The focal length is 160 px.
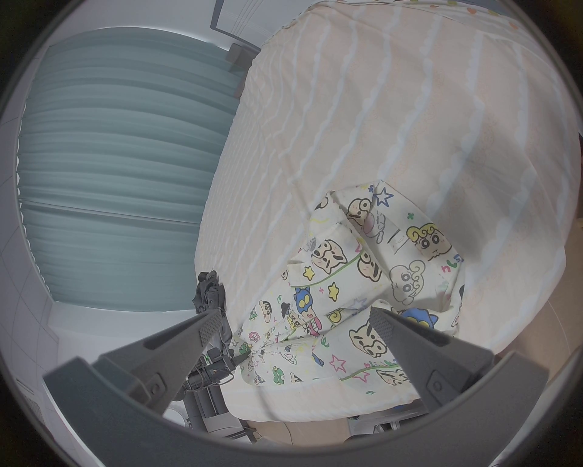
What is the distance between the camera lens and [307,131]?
294mm

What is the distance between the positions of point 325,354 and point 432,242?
0.19m

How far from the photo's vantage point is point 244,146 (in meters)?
0.63

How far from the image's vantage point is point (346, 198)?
0.641 ft

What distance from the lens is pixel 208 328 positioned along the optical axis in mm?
75

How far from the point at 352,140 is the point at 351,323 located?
258 millimetres

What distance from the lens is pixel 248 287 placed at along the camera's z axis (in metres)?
0.44

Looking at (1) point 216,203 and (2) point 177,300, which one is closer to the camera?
(1) point 216,203

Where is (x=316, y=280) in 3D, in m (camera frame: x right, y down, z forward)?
(0.035, 0.064, 0.210)

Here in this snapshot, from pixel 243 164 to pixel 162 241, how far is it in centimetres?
158.0

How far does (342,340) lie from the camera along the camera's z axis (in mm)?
163

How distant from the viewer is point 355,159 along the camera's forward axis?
0.703ft

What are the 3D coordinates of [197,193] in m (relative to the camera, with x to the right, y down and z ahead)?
(-0.948, -0.409, 1.433)

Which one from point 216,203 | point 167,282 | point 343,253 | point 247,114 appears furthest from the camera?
point 167,282

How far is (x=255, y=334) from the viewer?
1.201 feet

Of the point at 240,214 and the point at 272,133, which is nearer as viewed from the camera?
the point at 272,133

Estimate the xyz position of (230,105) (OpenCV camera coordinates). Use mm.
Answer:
(-551, -1161, 1121)

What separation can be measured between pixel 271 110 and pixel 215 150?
1173 millimetres

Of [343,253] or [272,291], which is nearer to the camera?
[343,253]

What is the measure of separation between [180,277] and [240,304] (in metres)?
2.00

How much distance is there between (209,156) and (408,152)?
1596 millimetres

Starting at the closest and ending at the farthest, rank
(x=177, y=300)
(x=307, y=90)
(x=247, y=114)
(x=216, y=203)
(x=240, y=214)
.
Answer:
(x=307, y=90)
(x=240, y=214)
(x=247, y=114)
(x=216, y=203)
(x=177, y=300)

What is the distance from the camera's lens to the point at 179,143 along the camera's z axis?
1089mm
